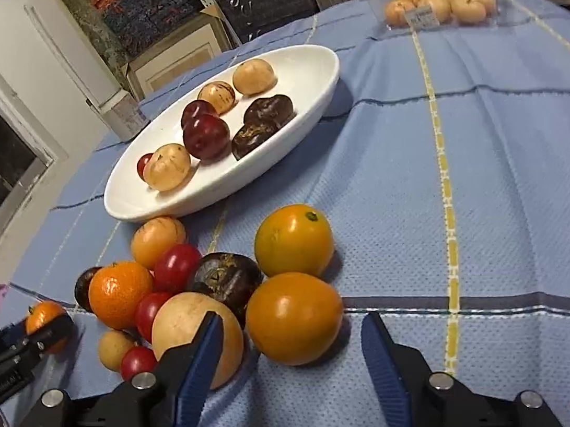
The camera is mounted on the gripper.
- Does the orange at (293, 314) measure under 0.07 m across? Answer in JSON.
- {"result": true}
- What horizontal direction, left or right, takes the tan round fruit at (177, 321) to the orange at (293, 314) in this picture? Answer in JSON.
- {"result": "right"}
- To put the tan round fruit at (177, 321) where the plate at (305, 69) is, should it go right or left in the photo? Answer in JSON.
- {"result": "right"}
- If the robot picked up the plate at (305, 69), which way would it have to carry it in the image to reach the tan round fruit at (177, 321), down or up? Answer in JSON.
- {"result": "down"}
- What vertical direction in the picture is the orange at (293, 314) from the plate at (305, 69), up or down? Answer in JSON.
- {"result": "down"}
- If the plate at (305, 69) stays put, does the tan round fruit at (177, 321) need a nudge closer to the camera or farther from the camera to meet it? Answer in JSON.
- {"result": "farther"}
